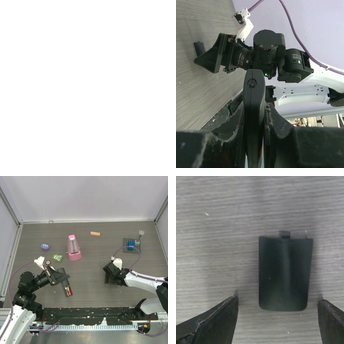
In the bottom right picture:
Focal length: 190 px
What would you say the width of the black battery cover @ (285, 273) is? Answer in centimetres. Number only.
3.8
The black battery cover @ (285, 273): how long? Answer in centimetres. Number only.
6.1
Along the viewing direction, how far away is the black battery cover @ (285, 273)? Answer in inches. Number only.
5.4
